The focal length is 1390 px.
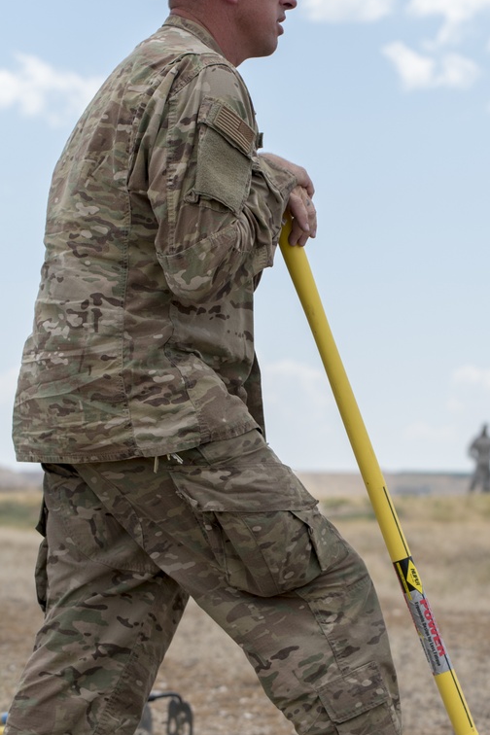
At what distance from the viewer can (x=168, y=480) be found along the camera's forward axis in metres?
3.20

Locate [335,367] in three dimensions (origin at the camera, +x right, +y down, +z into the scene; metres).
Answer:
(0.24, 0.00, 3.63)

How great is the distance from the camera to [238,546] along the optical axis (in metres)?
3.13

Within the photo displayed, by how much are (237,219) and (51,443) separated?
68cm

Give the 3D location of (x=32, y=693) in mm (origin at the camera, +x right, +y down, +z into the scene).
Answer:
(-506, 778, 3328)

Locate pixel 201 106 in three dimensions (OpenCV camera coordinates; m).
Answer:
(-0.10, -0.58, 3.13)

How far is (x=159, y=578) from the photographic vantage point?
134 inches

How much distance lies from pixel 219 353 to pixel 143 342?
0.20 metres

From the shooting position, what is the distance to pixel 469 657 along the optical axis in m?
9.72

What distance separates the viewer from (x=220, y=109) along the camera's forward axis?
10.3ft

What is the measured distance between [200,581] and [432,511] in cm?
2879

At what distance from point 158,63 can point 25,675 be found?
1.48 m

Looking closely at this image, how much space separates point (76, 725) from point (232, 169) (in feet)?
4.48

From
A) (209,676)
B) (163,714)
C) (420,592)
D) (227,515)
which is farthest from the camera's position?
(209,676)

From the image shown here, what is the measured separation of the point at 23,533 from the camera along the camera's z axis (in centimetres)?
2859

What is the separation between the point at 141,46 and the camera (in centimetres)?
338

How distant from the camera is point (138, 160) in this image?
3.23m

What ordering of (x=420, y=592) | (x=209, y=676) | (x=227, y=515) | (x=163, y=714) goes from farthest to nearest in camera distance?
(x=209, y=676) > (x=163, y=714) > (x=420, y=592) > (x=227, y=515)

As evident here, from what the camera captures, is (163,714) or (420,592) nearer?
(420,592)

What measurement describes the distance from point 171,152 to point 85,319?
17.2 inches

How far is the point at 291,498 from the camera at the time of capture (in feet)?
10.4

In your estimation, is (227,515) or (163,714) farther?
(163,714)
